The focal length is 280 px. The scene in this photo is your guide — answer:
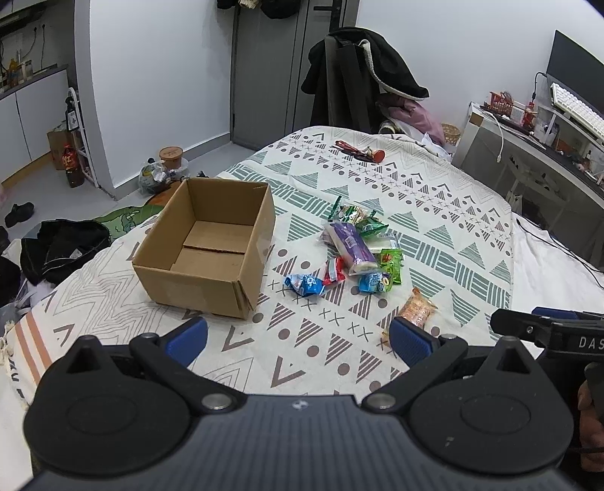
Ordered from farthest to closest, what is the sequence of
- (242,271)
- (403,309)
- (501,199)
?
(501,199) → (403,309) → (242,271)

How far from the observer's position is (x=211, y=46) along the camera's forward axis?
123.1 centimetres

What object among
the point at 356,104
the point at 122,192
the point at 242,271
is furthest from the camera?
the point at 122,192

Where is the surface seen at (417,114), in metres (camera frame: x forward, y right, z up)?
(0.871, 0.429, 0.502)

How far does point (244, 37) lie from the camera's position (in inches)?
50.51

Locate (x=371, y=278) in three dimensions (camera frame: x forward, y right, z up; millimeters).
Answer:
(402, 106, -39)

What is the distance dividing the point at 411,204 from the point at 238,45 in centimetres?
148.8

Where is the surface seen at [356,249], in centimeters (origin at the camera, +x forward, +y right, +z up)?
(42.1, 8.7, 0.5)

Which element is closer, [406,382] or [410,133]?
[406,382]

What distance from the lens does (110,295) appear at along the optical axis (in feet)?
1.188

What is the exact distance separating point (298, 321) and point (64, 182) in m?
1.844

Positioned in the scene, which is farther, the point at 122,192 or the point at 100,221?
the point at 122,192

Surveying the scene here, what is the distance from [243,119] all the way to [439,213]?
1486 mm

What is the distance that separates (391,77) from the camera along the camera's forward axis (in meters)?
0.825

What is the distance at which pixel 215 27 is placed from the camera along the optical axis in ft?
3.786

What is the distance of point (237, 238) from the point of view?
1.553ft

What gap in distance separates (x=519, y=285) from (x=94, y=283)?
80.9cm

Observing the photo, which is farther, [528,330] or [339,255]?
[339,255]

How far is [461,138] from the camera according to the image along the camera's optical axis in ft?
2.416

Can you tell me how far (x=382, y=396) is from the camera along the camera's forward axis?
0.062 metres

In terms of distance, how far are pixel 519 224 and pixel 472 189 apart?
0.181 metres

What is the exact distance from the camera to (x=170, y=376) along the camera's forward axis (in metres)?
0.067

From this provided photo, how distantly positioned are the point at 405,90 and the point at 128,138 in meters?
1.268
